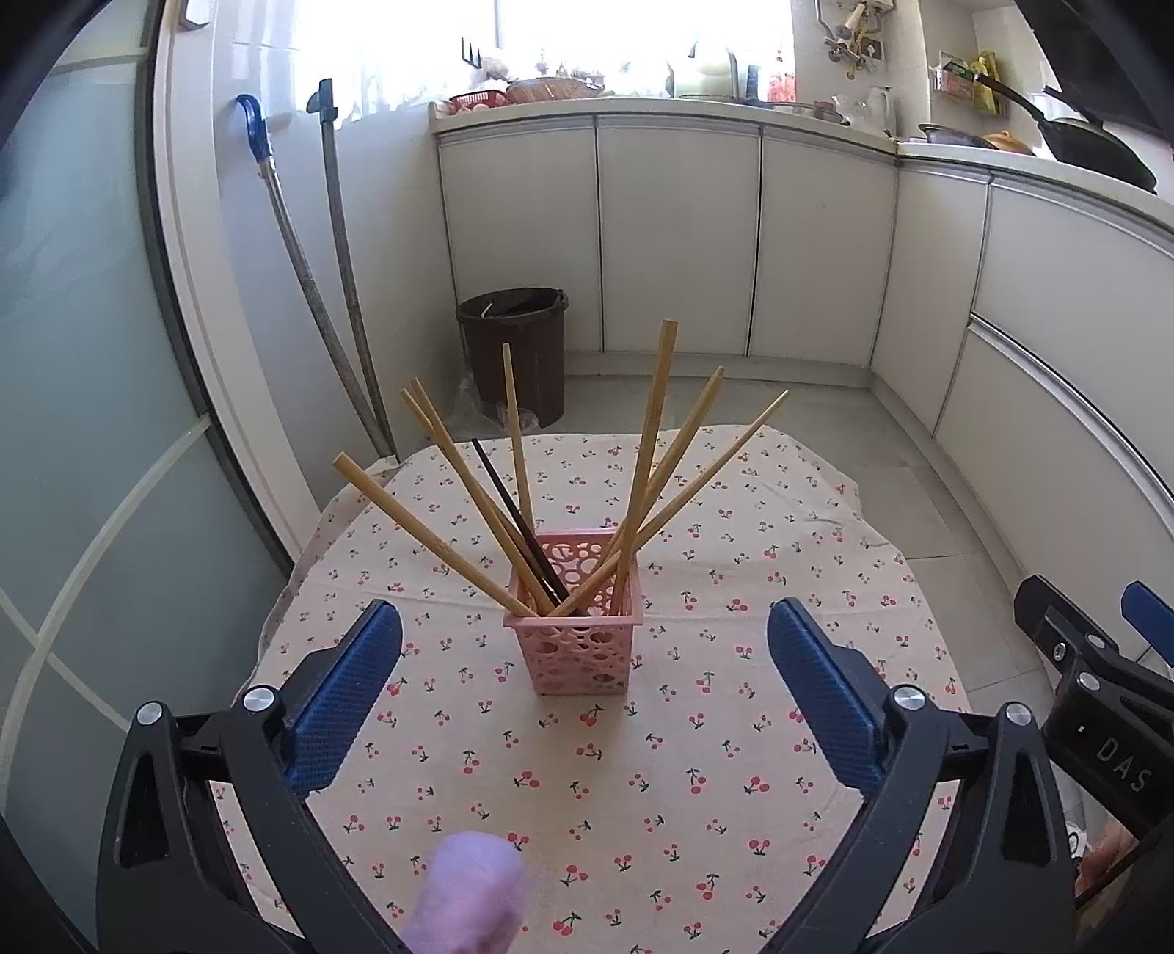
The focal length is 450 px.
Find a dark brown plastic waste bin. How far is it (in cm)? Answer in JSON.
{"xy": [519, 316], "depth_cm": 87.7}
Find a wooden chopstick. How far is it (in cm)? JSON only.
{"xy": [344, 465], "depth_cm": 18.2}
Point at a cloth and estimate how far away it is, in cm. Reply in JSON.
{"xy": [670, 813], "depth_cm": 22.7}
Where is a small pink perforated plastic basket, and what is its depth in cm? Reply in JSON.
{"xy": [577, 654], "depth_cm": 26.4}
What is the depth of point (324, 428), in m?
0.631
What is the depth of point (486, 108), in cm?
85.5
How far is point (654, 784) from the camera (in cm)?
24.4
